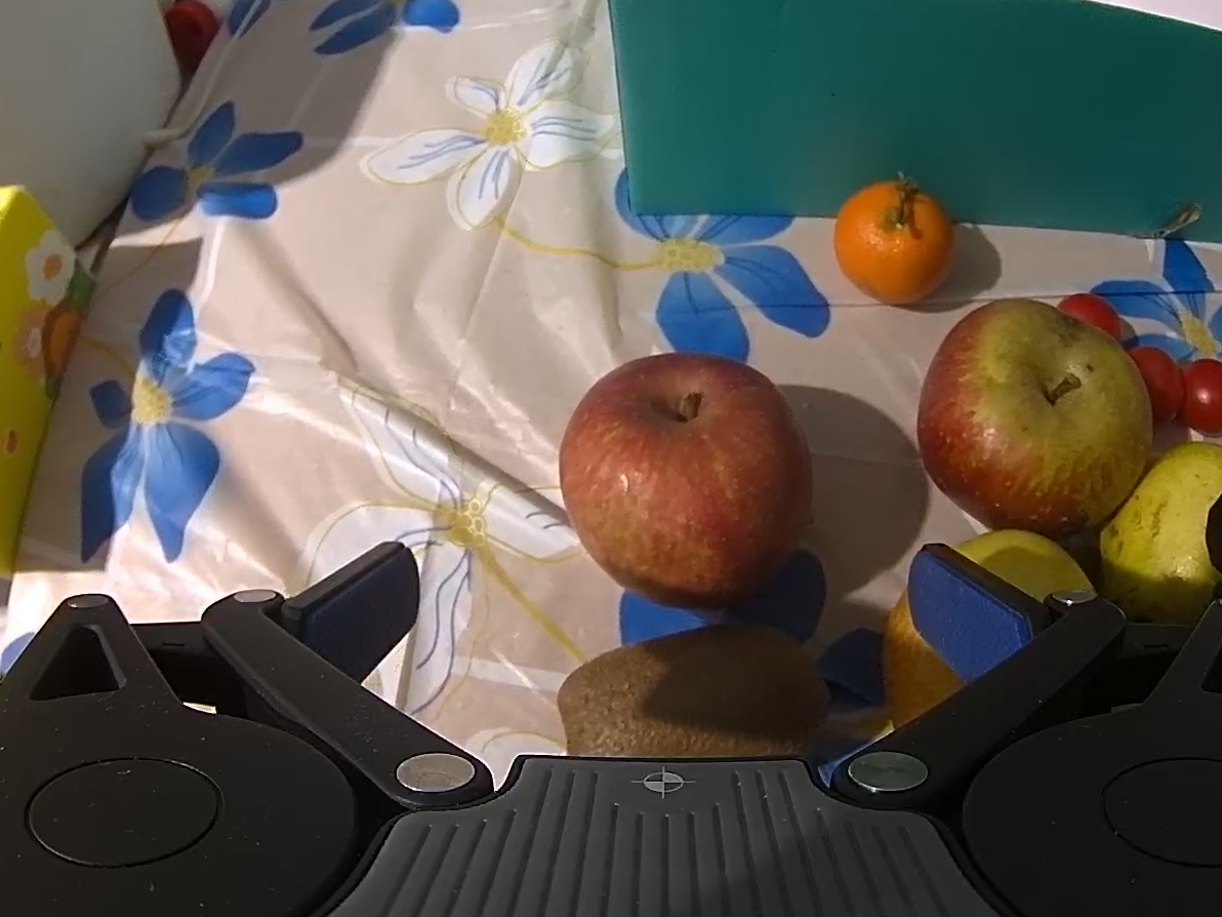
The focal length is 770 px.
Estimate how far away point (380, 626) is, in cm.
11.6
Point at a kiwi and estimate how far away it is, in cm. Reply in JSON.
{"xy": [695, 688], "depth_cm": 16.5}
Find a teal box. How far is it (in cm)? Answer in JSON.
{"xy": [946, 98], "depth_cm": 22.1}
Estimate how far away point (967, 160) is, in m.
0.245
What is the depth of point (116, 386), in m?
0.252
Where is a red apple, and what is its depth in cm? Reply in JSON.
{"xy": [685, 478], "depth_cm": 17.1}
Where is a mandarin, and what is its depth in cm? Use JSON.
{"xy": [895, 242], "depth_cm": 23.3}
